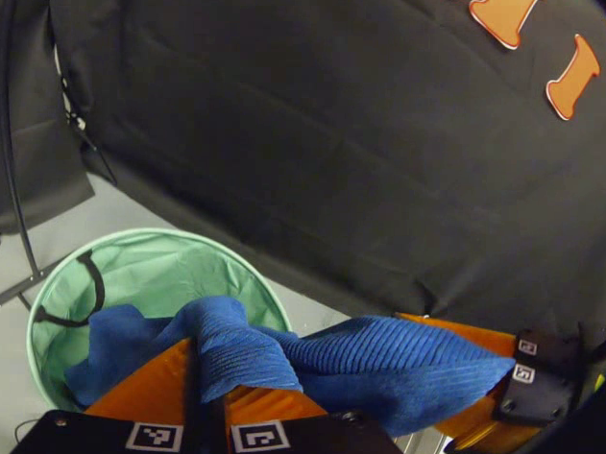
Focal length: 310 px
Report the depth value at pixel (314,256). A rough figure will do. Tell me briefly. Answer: In this image, the depth of pixel (314,256) is roughly 1.02 meters.
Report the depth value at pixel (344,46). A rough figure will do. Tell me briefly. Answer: In this image, the depth of pixel (344,46) is roughly 0.52 meters.
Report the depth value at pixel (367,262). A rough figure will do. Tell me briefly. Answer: In this image, the depth of pixel (367,262) is roughly 0.99 meters.
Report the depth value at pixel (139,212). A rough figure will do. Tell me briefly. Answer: In this image, the depth of pixel (139,212) is roughly 0.92 meters.
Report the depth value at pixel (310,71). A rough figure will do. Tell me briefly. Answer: In this image, the depth of pixel (310,71) is roughly 0.57 meters.
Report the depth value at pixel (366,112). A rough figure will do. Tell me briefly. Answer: In this image, the depth of pixel (366,112) is roughly 0.62 meters.
